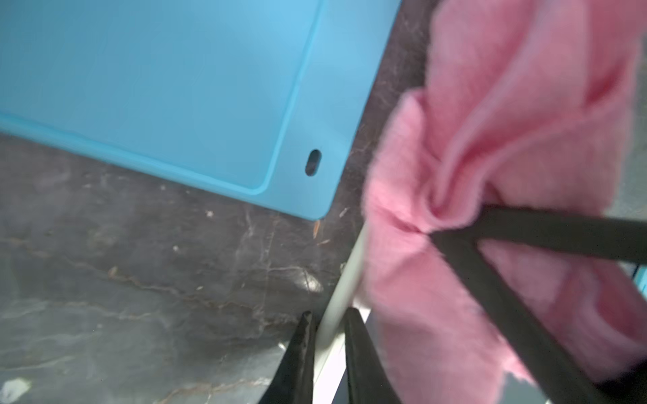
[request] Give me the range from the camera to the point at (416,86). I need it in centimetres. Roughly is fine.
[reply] 8 centimetres
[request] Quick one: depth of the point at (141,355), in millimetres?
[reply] 73 millimetres
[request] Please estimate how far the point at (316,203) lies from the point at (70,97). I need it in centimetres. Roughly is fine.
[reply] 7 centimetres
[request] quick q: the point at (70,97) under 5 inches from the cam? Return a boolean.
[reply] true
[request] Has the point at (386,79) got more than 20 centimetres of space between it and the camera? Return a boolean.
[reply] false
